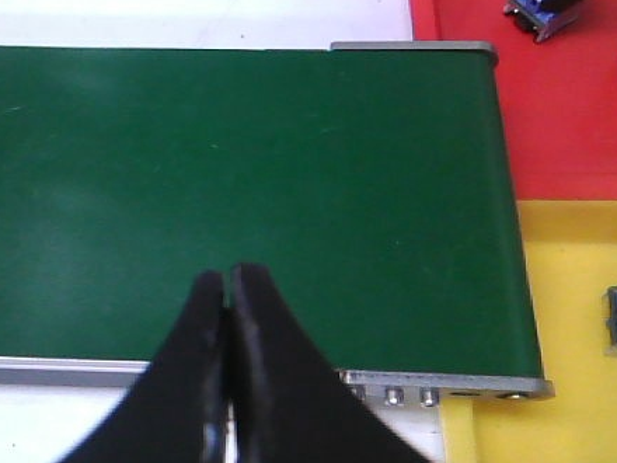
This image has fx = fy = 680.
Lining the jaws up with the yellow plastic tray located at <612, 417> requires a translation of 17 centimetres to the right and 15 centimetres down.
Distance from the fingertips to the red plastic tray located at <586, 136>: 31 centimetres.
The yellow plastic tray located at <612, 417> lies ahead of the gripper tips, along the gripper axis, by 14 centimetres.
